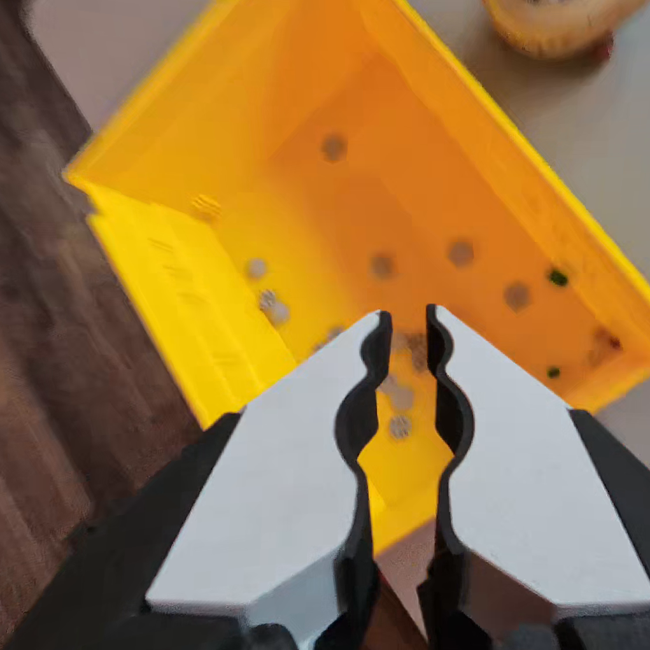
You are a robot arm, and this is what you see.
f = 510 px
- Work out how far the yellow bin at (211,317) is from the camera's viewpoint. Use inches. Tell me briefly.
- Seen from the camera, the yellow bin at (211,317) lies at a depth of 13.8 in.
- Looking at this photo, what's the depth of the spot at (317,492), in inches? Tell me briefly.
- Along the camera's viewing axis, the spot at (317,492) is 3.1 in out.
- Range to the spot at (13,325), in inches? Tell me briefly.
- The estimated depth of the spot at (13,325) from the camera is 67.8 in.
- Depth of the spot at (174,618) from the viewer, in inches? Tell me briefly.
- The range from the camera to the spot at (174,618) is 2.6 in.
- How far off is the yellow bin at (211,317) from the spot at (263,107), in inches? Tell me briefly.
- The straight-line distance between the spot at (263,107) and the yellow bin at (211,317) is 5.8 in.
